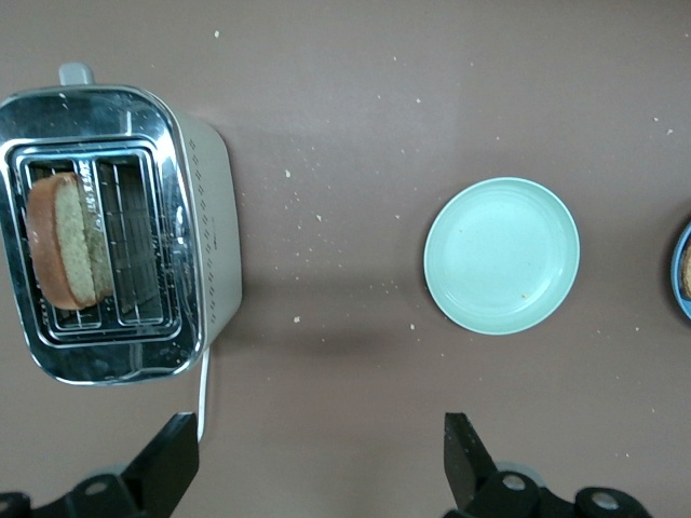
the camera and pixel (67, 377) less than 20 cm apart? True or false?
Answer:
false
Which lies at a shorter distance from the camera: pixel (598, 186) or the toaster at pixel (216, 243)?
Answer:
the toaster at pixel (216, 243)
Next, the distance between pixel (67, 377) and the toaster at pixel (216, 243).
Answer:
17.1 cm
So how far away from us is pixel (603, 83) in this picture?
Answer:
51.3 cm
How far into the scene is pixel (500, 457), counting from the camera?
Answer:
59.5 cm
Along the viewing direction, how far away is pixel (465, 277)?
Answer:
54.1 cm
